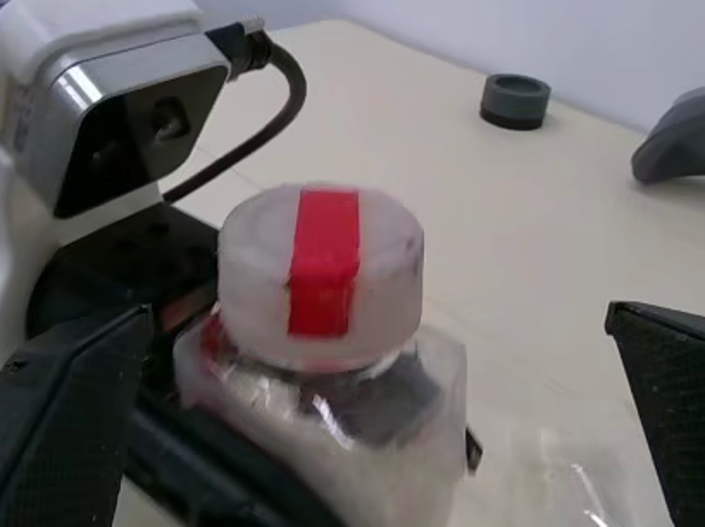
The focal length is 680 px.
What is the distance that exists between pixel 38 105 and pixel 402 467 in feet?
0.318

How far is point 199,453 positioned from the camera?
122mm

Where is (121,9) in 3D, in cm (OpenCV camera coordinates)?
(-4.8, -5.3, 13.7)

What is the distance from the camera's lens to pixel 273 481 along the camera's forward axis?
0.386 feet

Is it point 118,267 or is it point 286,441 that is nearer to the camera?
point 286,441

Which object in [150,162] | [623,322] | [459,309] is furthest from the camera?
[459,309]

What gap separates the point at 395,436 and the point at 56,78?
91 mm

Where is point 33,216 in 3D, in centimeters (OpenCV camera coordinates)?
(-7.5, -1.1, 15.5)

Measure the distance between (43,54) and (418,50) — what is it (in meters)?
0.748

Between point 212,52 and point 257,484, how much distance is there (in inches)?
3.56

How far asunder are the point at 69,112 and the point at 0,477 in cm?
8.4

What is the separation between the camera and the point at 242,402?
12.1 cm

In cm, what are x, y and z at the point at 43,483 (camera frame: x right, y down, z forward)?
(-3.0, 2.2, 6.5)

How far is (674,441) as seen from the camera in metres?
0.089

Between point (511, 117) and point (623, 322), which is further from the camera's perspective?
point (511, 117)

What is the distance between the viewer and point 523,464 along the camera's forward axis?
0.314 meters

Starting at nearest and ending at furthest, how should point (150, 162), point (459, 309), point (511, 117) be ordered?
point (150, 162)
point (459, 309)
point (511, 117)

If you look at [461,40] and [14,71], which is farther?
[461,40]

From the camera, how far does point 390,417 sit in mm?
123

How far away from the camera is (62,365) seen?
0.239 feet

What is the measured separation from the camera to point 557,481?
307 millimetres

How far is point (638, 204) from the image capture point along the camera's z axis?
54.1 cm
